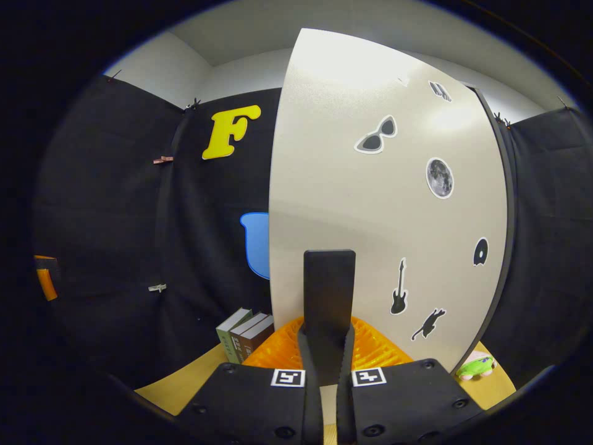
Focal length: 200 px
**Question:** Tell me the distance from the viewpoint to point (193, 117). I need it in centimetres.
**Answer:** The camera is 80.9 cm from point (193, 117).

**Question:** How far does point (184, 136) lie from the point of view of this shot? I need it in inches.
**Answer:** Close to 31.8 in.

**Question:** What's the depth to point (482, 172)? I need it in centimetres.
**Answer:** Somewhere near 12.9 cm.

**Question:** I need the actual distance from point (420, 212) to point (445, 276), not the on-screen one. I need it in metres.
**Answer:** Roughly 0.076 m in a straight line.

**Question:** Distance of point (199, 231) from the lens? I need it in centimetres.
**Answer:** About 73.0 cm from the camera.

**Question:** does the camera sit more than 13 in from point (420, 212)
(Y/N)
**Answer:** N

